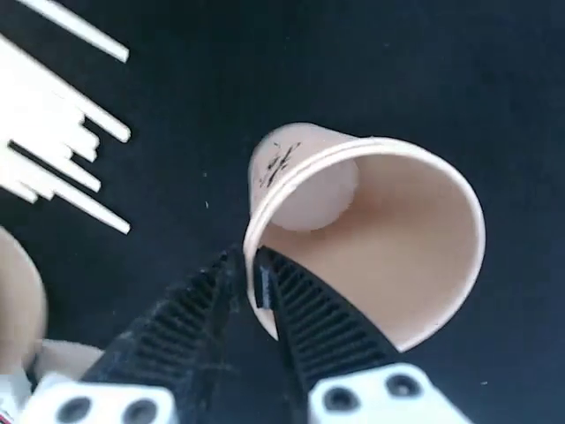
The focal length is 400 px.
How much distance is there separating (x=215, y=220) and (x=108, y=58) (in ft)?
0.291

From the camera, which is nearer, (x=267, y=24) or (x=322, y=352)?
(x=322, y=352)

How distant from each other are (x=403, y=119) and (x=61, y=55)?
0.162 m

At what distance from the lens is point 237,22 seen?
0.181m

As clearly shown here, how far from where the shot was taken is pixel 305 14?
184 mm

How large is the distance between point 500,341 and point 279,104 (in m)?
0.200

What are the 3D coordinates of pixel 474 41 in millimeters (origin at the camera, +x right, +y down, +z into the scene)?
(97, -81, 198)

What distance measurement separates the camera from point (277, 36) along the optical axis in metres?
0.185

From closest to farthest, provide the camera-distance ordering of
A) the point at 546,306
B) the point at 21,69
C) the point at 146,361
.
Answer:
the point at 146,361 < the point at 21,69 < the point at 546,306

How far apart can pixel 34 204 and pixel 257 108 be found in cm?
11.4

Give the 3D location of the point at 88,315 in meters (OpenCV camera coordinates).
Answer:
(-0.098, 0.056, 0.208)

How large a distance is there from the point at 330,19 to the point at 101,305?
0.593 ft

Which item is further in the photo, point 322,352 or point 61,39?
point 61,39

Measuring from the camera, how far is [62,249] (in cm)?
19.7

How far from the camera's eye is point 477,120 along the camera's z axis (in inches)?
8.24

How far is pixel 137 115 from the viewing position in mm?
186

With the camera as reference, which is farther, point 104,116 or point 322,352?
point 104,116

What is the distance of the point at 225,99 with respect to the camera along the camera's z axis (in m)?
0.190

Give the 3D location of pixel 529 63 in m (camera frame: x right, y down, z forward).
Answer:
(0.128, -0.073, 0.204)

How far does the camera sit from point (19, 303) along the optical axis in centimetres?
20.0

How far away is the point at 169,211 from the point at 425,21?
6.08 inches

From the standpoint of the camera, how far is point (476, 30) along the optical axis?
0.196 m

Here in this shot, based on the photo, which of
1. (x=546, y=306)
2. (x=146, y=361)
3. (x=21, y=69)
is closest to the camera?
(x=146, y=361)
